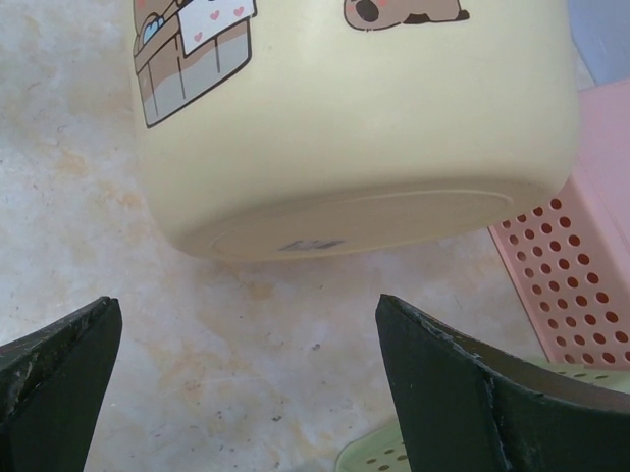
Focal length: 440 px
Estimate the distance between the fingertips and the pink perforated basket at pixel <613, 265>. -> The pink perforated basket at pixel <613, 265> is located 29.2 cm from the end effector's fingertips.
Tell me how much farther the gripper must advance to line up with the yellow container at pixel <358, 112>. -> For the fingertips to be even with the yellow container at pixel <358, 112>, the arm must advance 3.7 cm.
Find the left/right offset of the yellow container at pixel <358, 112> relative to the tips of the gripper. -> The side offset from the fingertips to the yellow container at pixel <358, 112> works out to 3.4 cm to the right.
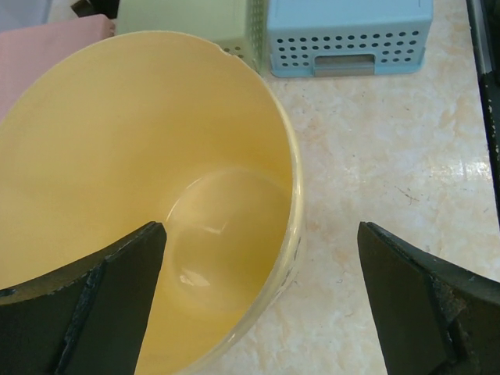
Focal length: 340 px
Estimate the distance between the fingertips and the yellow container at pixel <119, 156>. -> The yellow container at pixel <119, 156> is located 23.7 cm from the end effector's fingertips.
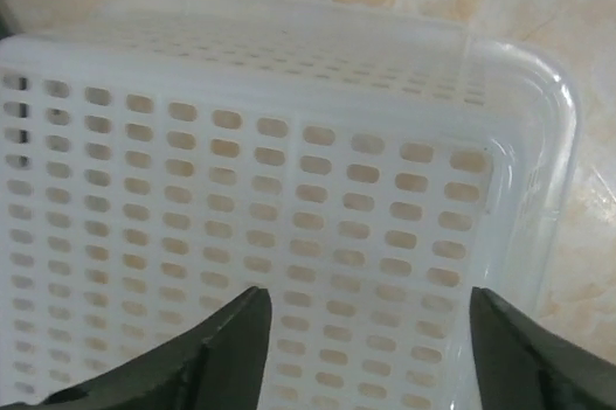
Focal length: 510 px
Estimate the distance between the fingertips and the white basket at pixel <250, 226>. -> The white basket is located 5.3 cm from the end effector's fingertips.
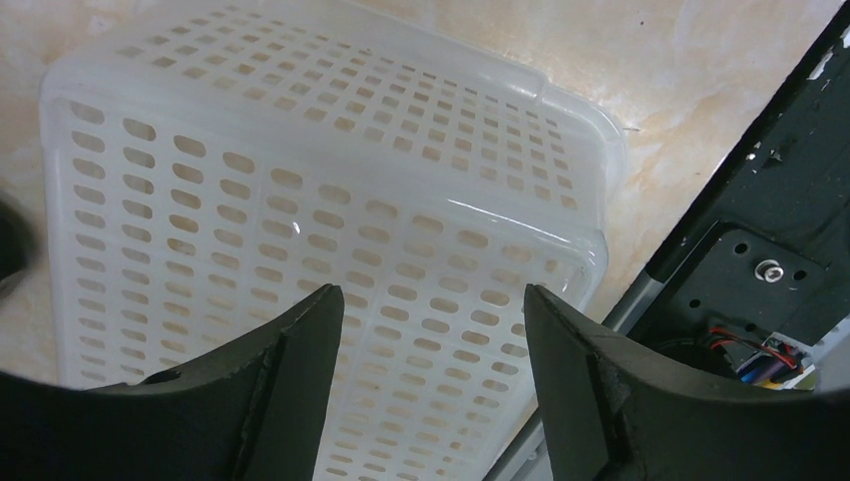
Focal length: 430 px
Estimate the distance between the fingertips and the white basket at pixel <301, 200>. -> The white basket at pixel <301, 200> is located 5.4 cm from the end effector's fingertips.
